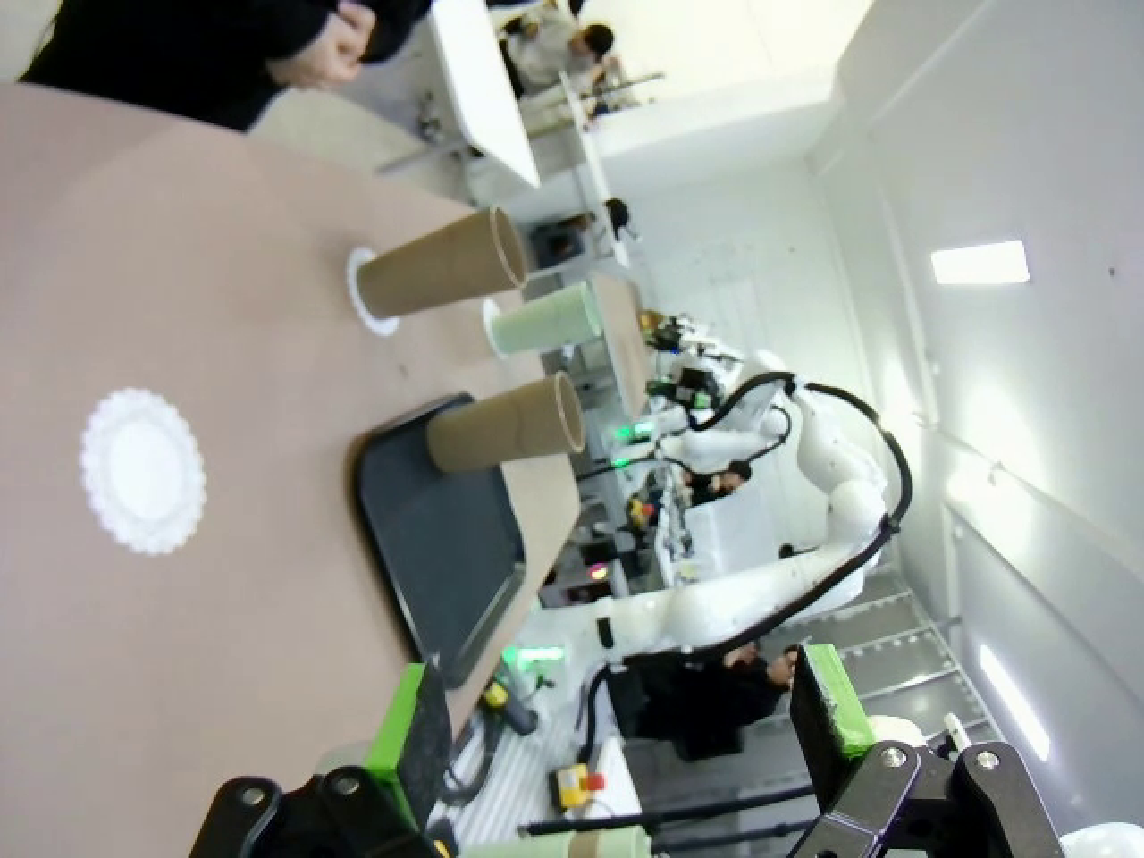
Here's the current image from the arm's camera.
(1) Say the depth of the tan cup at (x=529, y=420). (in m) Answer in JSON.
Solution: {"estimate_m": 0.663}
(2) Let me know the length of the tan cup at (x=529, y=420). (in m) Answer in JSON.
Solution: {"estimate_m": 0.170}
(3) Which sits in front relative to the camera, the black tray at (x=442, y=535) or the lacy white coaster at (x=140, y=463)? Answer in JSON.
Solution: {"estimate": "lacy white coaster"}
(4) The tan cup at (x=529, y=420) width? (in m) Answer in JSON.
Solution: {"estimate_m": 0.067}
